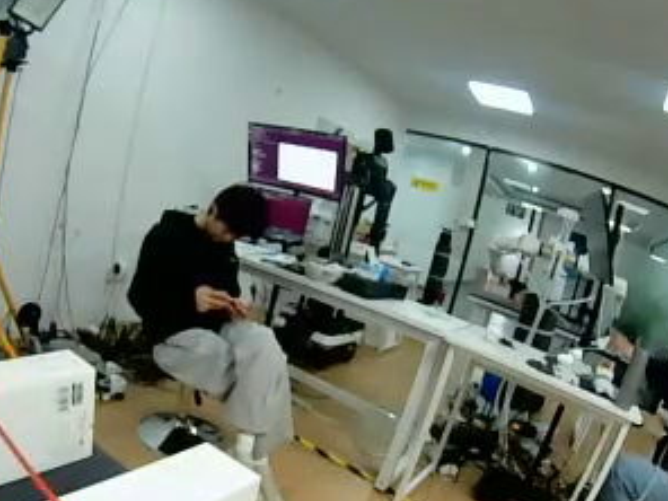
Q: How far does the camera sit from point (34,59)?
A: Around 2.07 m.
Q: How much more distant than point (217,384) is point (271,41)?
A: Around 2.17 m.
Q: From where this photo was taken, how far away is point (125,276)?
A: Around 2.91 m.
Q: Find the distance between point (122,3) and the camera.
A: Around 2.47 m.
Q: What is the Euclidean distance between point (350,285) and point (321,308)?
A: Around 1.41 m.
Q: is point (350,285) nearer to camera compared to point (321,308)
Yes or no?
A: Yes.
